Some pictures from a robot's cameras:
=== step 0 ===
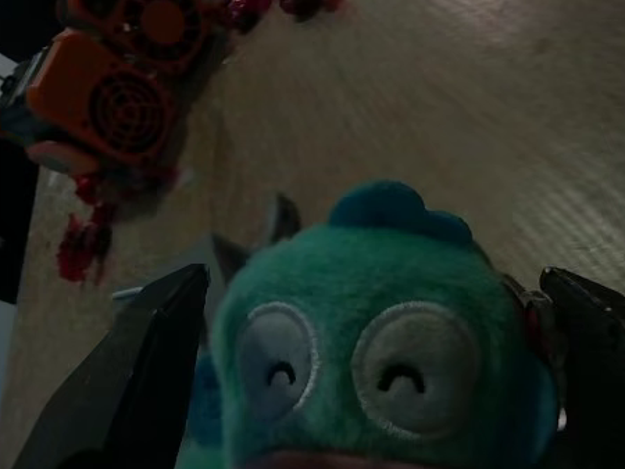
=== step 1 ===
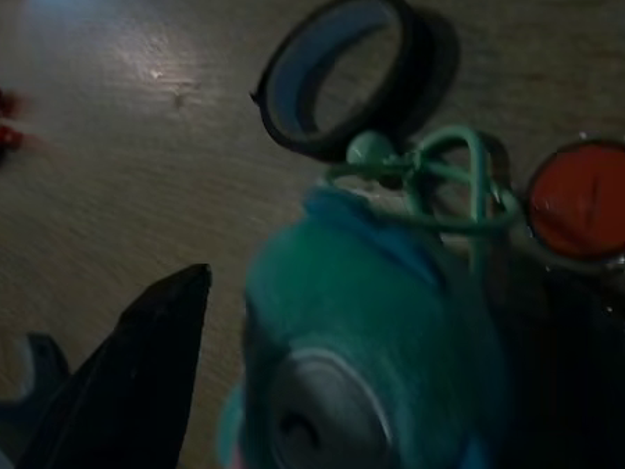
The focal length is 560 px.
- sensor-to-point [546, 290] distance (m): 0.11
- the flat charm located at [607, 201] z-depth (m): 0.11
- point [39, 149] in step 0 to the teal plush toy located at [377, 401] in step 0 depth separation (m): 0.25
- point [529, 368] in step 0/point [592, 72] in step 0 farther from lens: point [592, 72] in step 0
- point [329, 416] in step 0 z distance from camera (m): 0.09
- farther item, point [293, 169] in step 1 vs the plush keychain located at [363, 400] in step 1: point [293, 169] in step 1
